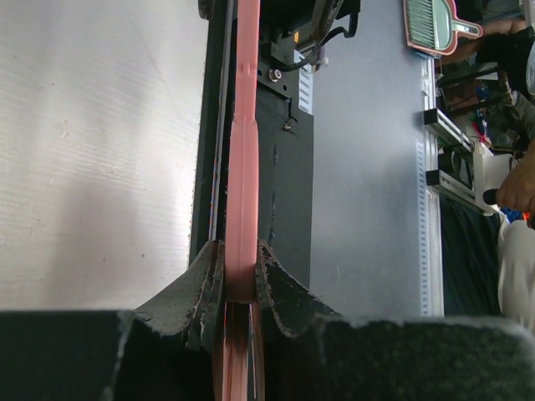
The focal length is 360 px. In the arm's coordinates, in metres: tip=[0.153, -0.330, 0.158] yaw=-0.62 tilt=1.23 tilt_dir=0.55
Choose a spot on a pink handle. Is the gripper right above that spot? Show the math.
Pink handle: pixel (242, 184)
Spot straight below the gripper: (90, 255)
Gap right in the image ≈ -0.018 m (measured parallel to the ground, though from here the point appears right of the landing spot)
Gap up in the image ≈ 0.022 m
Image right, in the arm's axes = (cos(yaw), sin(yaw)) = (cos(-0.62), sin(-0.62)) = (0.814, -0.581)
Image up, in the arm's axes = (-sin(yaw), cos(yaw)) = (0.581, 0.814)
Move = gap right × image right + gap up × image up = -0.018 × (0.814, -0.581) + 0.022 × (0.581, 0.814) = (-0.002, 0.028) m
Target = tip + move = (0.153, -0.330) + (-0.002, 0.028) = (0.151, -0.302) m
Length of the move = √((-0.002)² + 0.028²) = 0.028 m
Lined up (within 0.02 m)? 0.028 ≥ 0.02, so no
